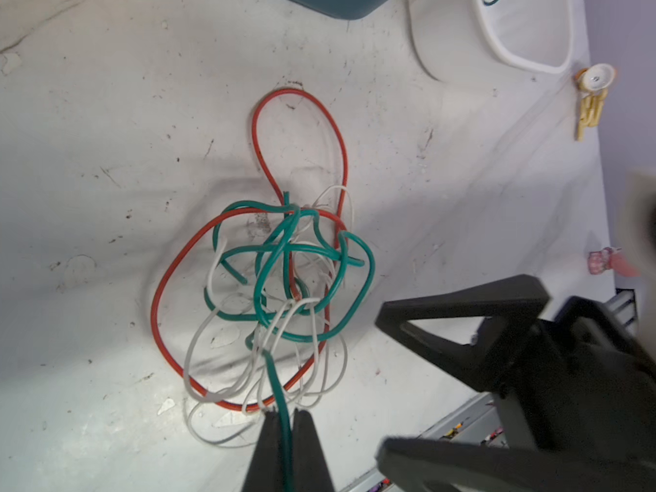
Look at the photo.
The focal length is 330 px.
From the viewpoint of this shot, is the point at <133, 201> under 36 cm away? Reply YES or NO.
YES
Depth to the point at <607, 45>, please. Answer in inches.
23.1 in
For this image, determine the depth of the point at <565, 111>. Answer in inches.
19.2 in
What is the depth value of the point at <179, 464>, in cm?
17.2 cm
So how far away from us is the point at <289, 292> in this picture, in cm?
20.7 cm
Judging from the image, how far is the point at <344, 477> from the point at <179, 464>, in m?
0.121 m
